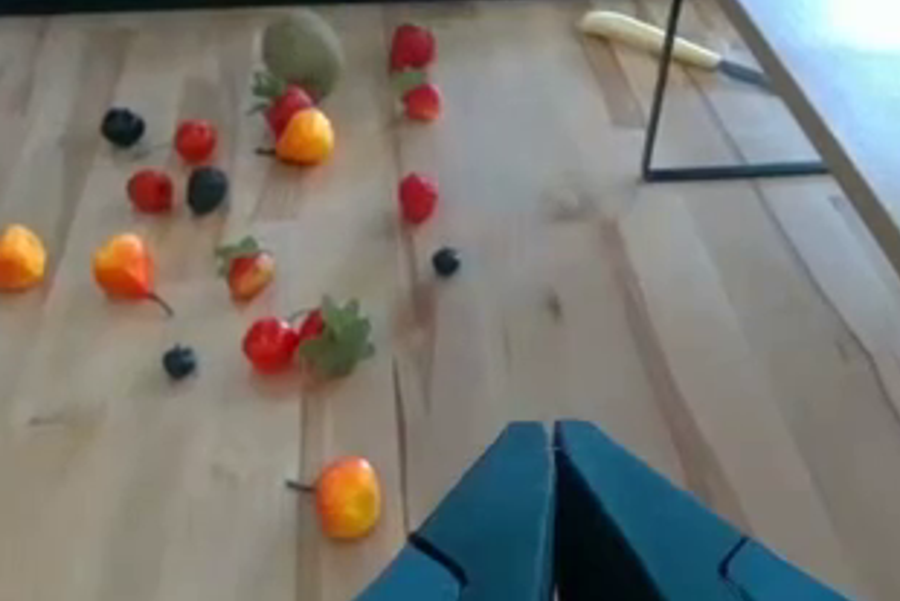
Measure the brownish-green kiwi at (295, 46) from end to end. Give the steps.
Actual size ~ 5.8 cm
Endpoints: (266, 32), (341, 70)
Size in the image = sqrt((341 - 266)**2 + (70 - 32)**2) = 84 px
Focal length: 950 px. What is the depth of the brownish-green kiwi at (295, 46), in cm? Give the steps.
Depth = focal length * actual size / size in the image = 950 * 5.8 / 84 = 65.6 cm
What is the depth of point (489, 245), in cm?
51.8
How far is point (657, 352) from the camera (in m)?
0.459
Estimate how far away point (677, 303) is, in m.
0.486
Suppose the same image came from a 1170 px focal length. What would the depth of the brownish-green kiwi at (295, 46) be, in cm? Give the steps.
Depth = focal length * actual size / size in the image = 1170 * 5.8 / 84 = 80.8 cm
